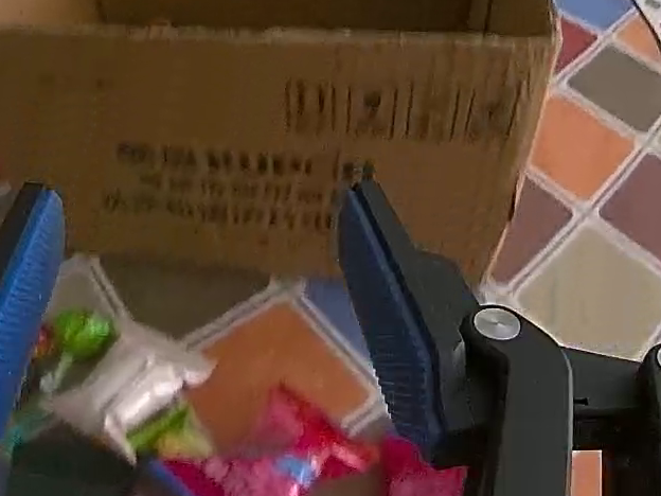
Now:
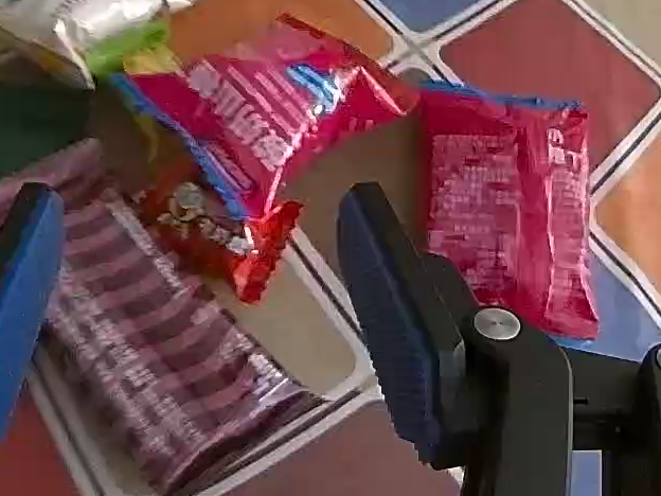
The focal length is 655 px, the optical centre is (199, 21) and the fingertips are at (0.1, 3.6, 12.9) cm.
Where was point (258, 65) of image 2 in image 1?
[256, 458]
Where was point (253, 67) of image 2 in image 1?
[252, 460]
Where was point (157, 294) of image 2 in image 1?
out of view
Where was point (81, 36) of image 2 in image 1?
[124, 425]
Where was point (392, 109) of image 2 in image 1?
[358, 468]
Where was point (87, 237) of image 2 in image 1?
out of view
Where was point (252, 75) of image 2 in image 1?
[251, 467]
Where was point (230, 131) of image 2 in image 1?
out of view
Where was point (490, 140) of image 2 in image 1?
[434, 482]
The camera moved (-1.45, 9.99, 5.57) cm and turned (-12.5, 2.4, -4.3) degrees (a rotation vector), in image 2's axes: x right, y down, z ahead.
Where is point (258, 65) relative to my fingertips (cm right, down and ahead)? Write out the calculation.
In image 1: (256, 458)
Lens distortion: too large to triangulate
Depth ≈ 17.1 cm
Right of the camera = (x - centre x) · depth / focal length = (258 - 199) · 17.1 / 655 = 1.5 cm
Down from the camera = (y - centre y) · depth / focal length = (65 - 21) · 17.1 / 655 = 1.1 cm
Offset = (right, down, depth) - fingertips = (1.5, 1.1, 17.1) - (0.1, 3.6, 12.9) = (1.4, -2.5, 4.2) cm
Would closing now pinch that exact spot? no
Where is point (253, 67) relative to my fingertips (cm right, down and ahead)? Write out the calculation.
In image 1: (252, 460)
Lens distortion: too large to triangulate
Depth ≈ 17.0 cm
Right of the camera = (x - centre x) · depth / focal length = (253 - 199) · 17.0 / 655 = 1.4 cm
Down from the camera = (y - centre y) · depth / focal length = (67 - 21) · 17.0 / 655 = 1.2 cm
Offset = (right, down, depth) - fingertips = (1.4, 1.2, 17.0) - (0.1, 3.6, 12.9) = (1.3, -2.4, 4.1) cm
Would closing now pinch that exact spot? no
